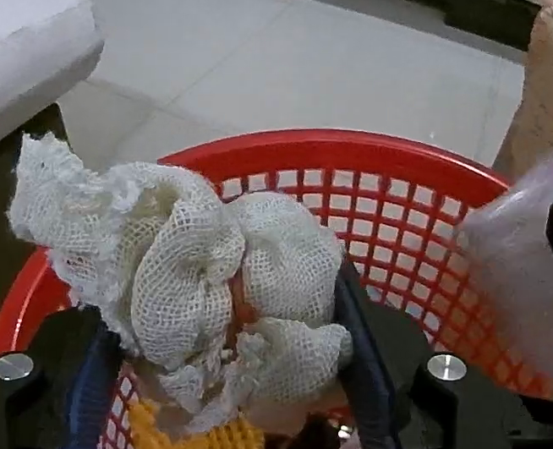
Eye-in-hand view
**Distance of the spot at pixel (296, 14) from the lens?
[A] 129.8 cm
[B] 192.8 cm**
A

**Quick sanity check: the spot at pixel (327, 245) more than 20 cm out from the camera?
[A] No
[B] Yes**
A

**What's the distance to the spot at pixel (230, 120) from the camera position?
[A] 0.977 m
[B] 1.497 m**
A

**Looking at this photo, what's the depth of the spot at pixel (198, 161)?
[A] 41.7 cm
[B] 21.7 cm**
B

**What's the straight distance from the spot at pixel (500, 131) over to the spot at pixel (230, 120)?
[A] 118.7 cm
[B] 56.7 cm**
B

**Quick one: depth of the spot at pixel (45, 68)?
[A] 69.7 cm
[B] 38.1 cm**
B

